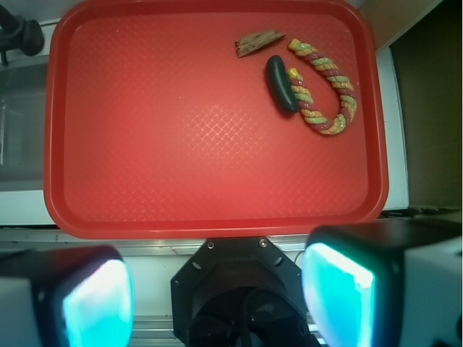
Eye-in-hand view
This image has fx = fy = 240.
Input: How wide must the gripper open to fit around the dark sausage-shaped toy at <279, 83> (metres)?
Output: approx. 0.023 m
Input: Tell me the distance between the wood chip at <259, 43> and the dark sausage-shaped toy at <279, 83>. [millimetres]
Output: approx. 60 mm
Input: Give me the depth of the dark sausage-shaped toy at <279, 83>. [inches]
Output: approx. 10.9 in
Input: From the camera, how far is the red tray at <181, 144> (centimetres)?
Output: approx. 29.0 cm
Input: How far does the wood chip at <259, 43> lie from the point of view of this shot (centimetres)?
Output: approx. 28.8 cm
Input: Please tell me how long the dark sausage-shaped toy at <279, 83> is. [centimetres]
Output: approx. 7.2 cm
